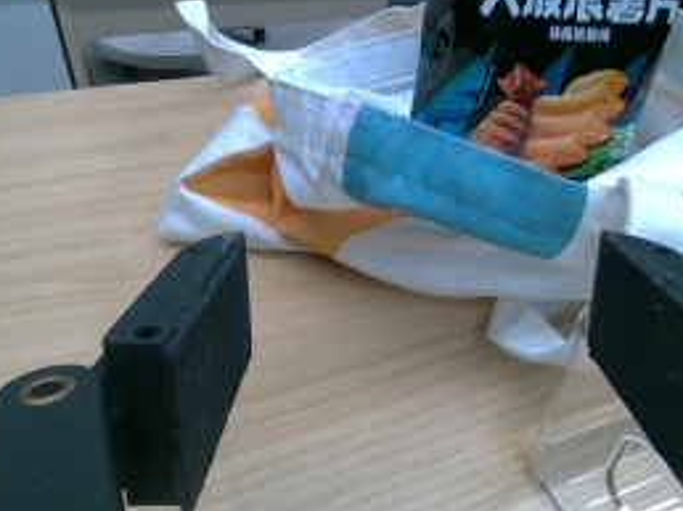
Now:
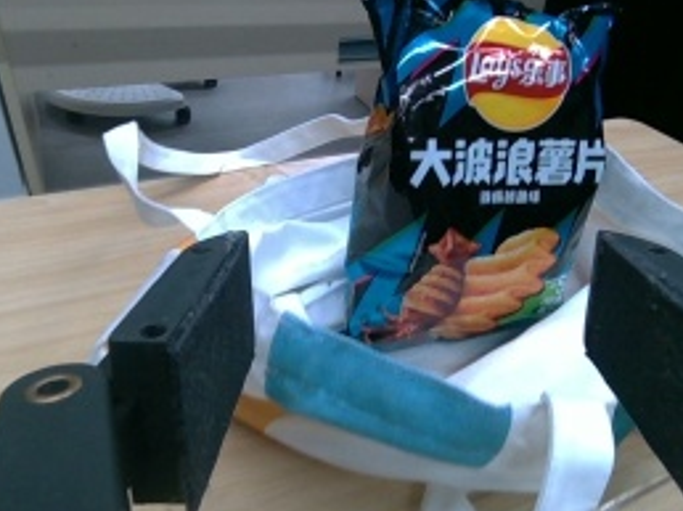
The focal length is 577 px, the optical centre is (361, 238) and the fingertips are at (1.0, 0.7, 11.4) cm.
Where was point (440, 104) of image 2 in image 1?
out of view
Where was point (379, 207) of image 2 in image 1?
[446, 47]
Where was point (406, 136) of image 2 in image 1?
out of view
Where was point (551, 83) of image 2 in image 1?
out of view
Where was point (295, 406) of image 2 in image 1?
[372, 193]
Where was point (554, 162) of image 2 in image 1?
out of view
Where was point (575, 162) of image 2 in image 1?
[648, 0]
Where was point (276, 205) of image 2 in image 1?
[341, 71]
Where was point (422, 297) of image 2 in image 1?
[489, 136]
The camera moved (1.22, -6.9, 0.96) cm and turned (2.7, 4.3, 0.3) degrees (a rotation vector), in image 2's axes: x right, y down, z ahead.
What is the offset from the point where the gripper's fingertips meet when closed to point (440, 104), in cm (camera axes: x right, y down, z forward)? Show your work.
Same point in image 1: out of view, so can't triangulate
Depth by eye: about 27.1 cm
Right of the camera = (x - centre x) * depth / focal length = (440 - 361) * 27.1 / 577 = 3.7 cm
Down from the camera = (y - centre y) * depth / focal length = (104 - 238) * 27.1 / 577 = -6.3 cm
Offset = (right, down, depth) - fingertips = (3.7, -6.3, 27.1) - (1.0, 0.7, 11.4) = (2.7, -7.0, 15.7) cm
Between the fingers? no
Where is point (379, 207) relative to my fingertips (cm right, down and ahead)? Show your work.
Same point in image 1: (446, 47)
Lens distortion: small
With the camera's turn undone = (446, 47) rotated by (-2.7, -4.3, -0.3) degrees = (400, 78)
Disparity in y = 78 - 207 = -129 px
Pixels from centre = 78 - 238 = -160 px
Depth = (focal length * move down - pixels from centre * move ahead) / disparity = (577 * (-6.9) - (-160) * 0.96) / (-129) = (-3981.3 - (-153.6)) / (-129) = -3827.7 / (-129) = 29.7 cm
Right of the camera = (x - centre x) * depth / focal length = (379 - 361) * 29.7 / 577 = 0.9 cm
Down from the camera = (y - centre y) * depth / focal length = (207 - 238) * 29.7 / 577 = -1.6 cm
Offset = (right, down, depth) - fingertips = (0.9, -1.6, 29.7) - (1.0, 0.7, 11.4) = (-0.1, -2.3, 18.3) cm
Between the fingers? no
